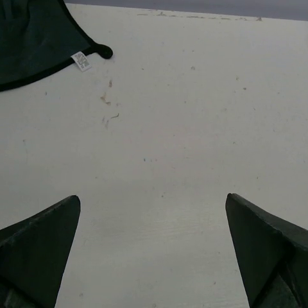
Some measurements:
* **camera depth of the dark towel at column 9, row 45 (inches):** 16.4
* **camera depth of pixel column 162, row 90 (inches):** 17.8
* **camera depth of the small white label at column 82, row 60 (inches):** 17.7
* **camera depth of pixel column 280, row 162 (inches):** 16.6
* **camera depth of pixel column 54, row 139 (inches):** 15.4
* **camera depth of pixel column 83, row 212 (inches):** 13.9
